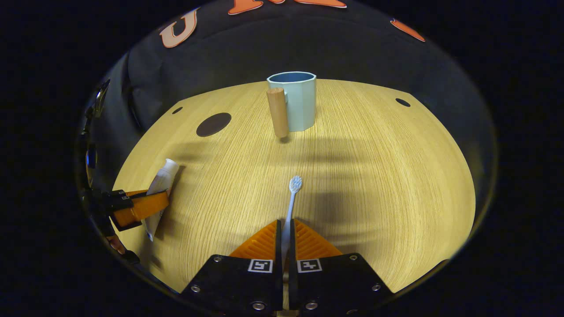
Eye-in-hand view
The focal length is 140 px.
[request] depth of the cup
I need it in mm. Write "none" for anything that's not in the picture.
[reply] about 197 mm
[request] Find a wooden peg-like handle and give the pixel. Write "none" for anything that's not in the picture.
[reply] 277,112
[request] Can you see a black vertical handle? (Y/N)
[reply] N
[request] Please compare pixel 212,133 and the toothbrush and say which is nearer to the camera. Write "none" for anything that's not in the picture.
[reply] the toothbrush
